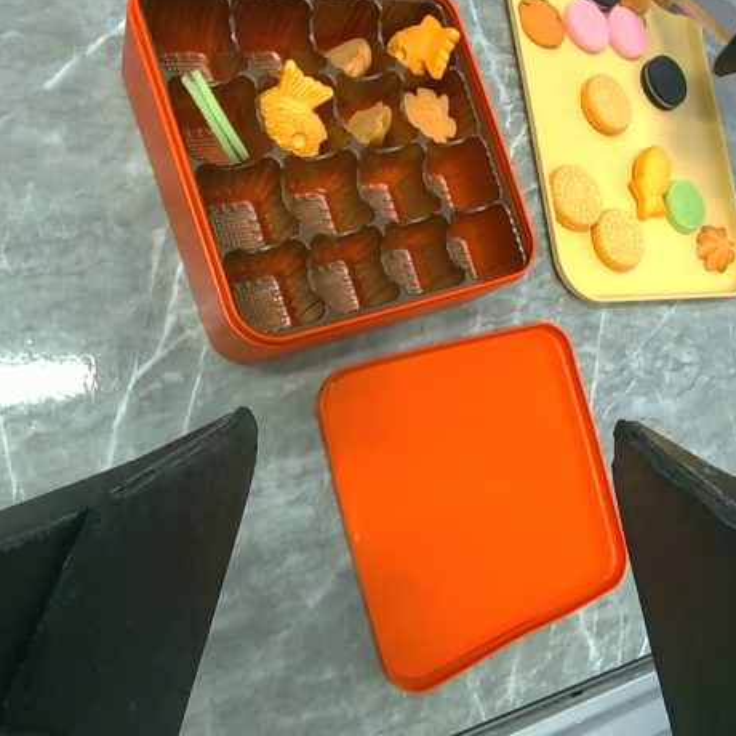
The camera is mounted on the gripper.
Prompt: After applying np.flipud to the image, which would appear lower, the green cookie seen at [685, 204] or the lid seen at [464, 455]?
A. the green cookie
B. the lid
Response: A.

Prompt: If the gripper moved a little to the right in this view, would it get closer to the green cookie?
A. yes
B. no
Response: A.

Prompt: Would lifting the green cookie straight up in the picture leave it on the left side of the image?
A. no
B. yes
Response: A.

